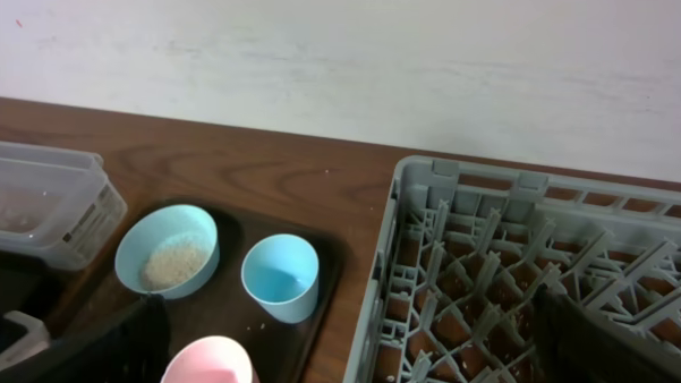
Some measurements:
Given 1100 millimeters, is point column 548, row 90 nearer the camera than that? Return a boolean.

True

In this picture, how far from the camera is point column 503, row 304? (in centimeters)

Estimated at 40.3 centimeters.

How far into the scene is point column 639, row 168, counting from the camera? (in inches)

Roughly 19.6 inches from the viewpoint.

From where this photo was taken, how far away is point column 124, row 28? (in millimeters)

I'd estimate 543 millimeters.

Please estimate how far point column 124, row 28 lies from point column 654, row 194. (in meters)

Approximately 0.712 meters.

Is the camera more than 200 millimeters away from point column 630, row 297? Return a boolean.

True

